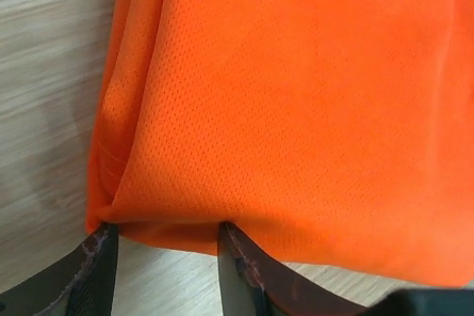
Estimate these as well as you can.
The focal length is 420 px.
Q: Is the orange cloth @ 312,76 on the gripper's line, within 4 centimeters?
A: No
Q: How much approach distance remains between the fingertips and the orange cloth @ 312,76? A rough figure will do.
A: 0.05 meters
